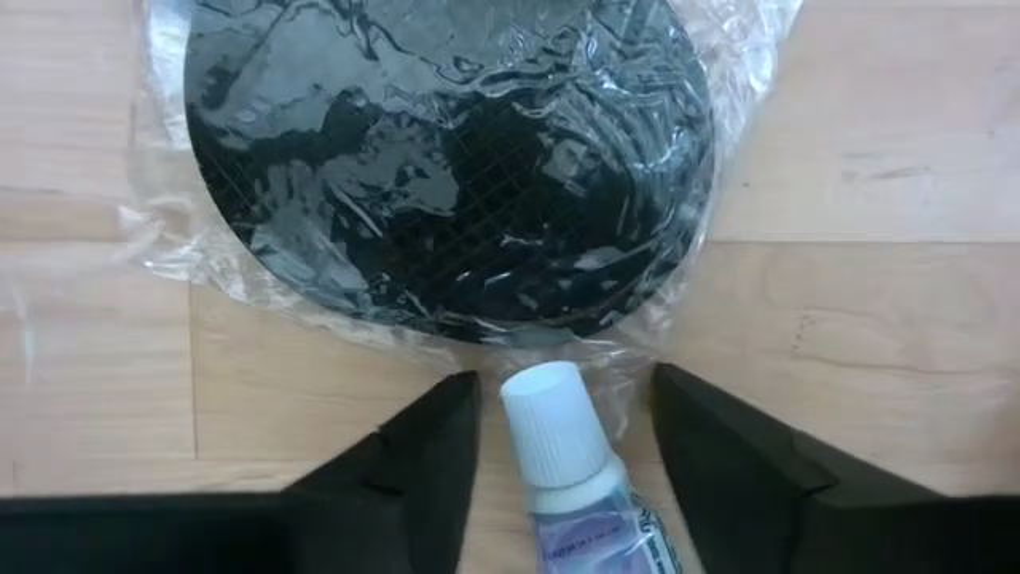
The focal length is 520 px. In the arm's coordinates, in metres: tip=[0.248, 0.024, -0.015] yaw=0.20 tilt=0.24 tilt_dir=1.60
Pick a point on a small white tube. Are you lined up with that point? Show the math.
Small white tube: pixel (561, 463)
Spot straight below the gripper: (562, 382)
Gap right in the picture ≈ -0.004 m
Gap up in the picture ≈ -0.007 m
Picture right, in the arm's axes = (cos(yaw), sin(yaw)) = (cos(0.20), sin(0.20)) = (0.980, 0.199)
Picture up, in the arm's axes = (-sin(yaw), cos(yaw)) = (-0.199, 0.980)
Move = gap right * picture right + gap up * picture up = -0.004 * (0.980, 0.199) + (-0.007) * (-0.199, 0.980) = (-0.003, -0.008) m
New position = tip + move = (0.248, 0.024) + (-0.003, -0.008) = (0.245, 0.016) m
Length of the move = sqrt((-0.003)^2 + (-0.008)^2) = 0.009 m
Lined up (within 0.02 m)? 0.009 < 0.02, so yes
